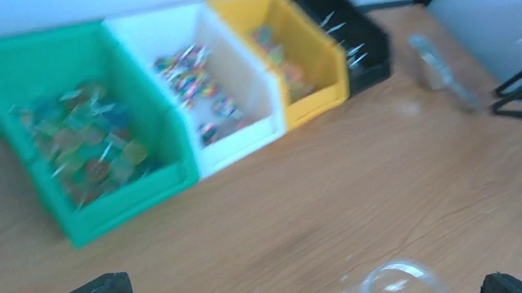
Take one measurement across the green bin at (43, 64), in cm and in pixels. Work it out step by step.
Real size ≈ 18.9 cm
Opposite edges: (35, 32), (143, 210)
Apparent size = √((143 − 35)² + (210 − 32)²) = 208 px
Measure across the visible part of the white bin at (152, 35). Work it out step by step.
Real size ≈ 18.5 cm
Opposite edges: (166, 9), (253, 151)
Apparent size = √((253 − 166)² + (151 − 9)²) = 167 px
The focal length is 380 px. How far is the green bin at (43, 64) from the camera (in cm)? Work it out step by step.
Distance from the camera = focal length × real size / apparent size = 380 × 18.9 / 208 = 34.5 cm
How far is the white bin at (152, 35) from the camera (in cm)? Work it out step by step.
Distance from the camera = focal length × real size / apparent size = 380 × 18.5 / 167 = 42.1 cm
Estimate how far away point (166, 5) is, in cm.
49.7
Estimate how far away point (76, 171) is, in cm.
35.2
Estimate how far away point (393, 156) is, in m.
0.530
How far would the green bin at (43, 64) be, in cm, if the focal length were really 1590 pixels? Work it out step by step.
Distance from the camera = focal length × real size / apparent size = 1590 × 18.9 / 208 = 144.5 cm
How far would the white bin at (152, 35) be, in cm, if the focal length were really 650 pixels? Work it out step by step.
Distance from the camera = focal length × real size / apparent size = 650 × 18.5 / 167 = 72.0 cm
